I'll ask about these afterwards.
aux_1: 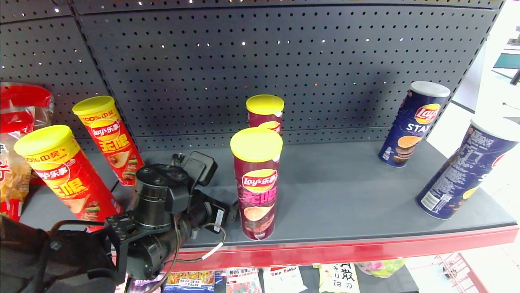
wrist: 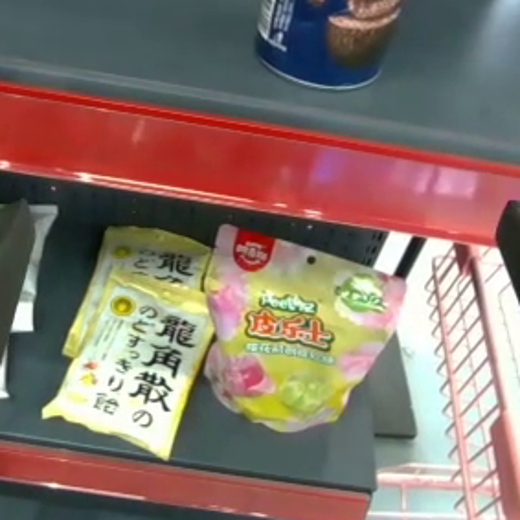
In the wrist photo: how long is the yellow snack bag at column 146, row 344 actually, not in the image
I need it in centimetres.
Roughly 18 centimetres.
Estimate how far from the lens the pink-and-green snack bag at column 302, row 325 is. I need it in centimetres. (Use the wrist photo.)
Roughly 54 centimetres from the viewpoint.
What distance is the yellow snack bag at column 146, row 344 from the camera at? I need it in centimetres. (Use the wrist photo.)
The camera is 63 centimetres from the yellow snack bag at column 146, row 344.
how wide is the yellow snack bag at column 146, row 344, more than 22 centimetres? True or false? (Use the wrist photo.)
False.
